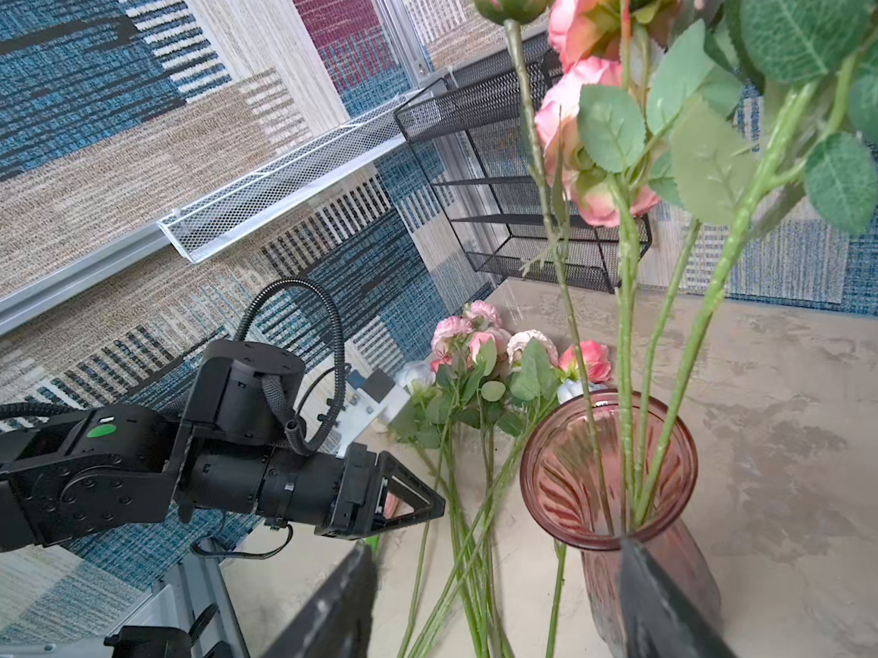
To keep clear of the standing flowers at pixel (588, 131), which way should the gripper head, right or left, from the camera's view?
Left.
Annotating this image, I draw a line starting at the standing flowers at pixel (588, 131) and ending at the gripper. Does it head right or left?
Left.
